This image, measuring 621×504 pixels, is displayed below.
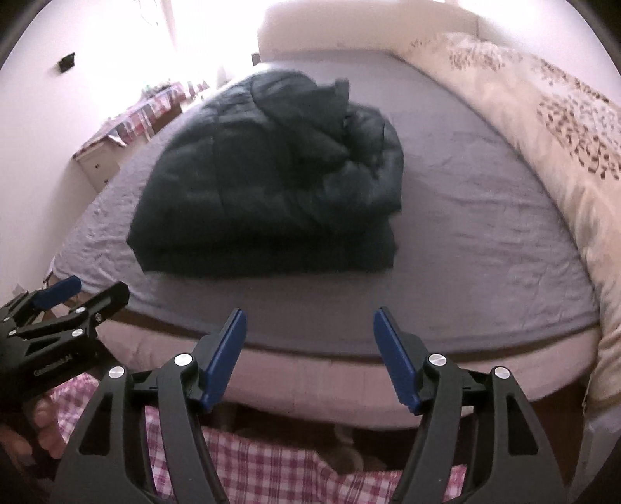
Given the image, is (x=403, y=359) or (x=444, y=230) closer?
(x=403, y=359)

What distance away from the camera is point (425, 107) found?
1.616 ft

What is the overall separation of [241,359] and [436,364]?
15.8 centimetres

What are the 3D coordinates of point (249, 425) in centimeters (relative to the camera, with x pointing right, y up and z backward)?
(-4.9, -14.9, -15.5)

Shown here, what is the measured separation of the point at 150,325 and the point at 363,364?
213 millimetres

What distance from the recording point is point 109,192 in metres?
0.421

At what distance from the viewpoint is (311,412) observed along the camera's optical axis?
0.506ft

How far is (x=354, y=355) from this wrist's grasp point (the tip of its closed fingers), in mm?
73

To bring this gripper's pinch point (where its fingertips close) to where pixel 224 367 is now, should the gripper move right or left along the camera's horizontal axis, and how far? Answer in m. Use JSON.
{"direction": "left", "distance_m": 0.034}

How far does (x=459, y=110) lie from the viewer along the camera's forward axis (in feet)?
1.606

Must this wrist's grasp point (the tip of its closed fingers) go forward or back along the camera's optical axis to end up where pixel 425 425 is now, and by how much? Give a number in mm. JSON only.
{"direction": "back", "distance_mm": 83}

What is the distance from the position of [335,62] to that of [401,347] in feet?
4.655

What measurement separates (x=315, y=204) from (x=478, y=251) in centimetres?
19.4

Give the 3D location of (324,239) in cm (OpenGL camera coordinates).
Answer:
(1.4, 0.8, -20.4)

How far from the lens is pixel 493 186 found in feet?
0.927

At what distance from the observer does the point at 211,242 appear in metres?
0.202

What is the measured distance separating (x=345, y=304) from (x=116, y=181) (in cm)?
63.0

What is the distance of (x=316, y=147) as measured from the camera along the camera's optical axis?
170mm

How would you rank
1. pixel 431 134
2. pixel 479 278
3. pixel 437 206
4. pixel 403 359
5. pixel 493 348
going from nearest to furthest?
pixel 403 359 < pixel 493 348 < pixel 479 278 < pixel 437 206 < pixel 431 134

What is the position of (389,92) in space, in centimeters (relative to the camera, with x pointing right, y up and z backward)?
(24.4, 47.4, -57.3)

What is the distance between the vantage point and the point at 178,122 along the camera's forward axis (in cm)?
64.0

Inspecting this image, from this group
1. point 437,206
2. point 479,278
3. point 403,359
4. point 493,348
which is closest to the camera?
point 403,359

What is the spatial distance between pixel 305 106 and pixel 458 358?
0.249 meters

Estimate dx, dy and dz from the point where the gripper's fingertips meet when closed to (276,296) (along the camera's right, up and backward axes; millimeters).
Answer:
(-30, -6, -82)

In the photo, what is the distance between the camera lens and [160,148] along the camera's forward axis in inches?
19.74

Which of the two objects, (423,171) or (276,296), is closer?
(276,296)
